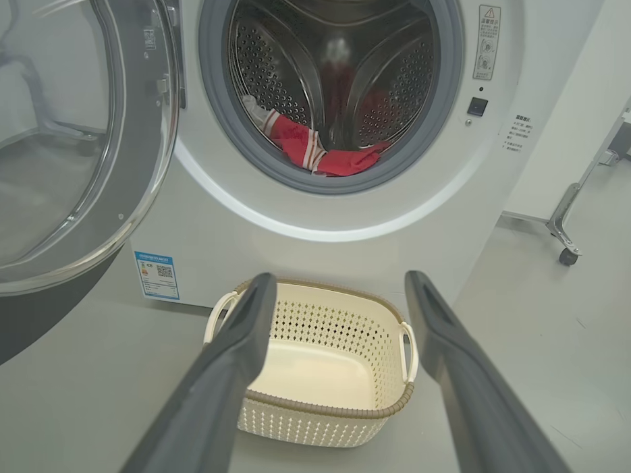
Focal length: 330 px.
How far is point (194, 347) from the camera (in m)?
0.560
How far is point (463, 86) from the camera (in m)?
0.434
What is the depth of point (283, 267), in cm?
59.2
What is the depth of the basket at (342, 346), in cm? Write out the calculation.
Physical size ≈ 24.8 cm
Endpoints: (314, 444), (358, 291)
Size in pixels = √((358 - 314)² + (444 - 291)²) = 159 px
Depth = focal length × physical size / size in pixels = 330 × 24.8 / 159 = 51.5 cm
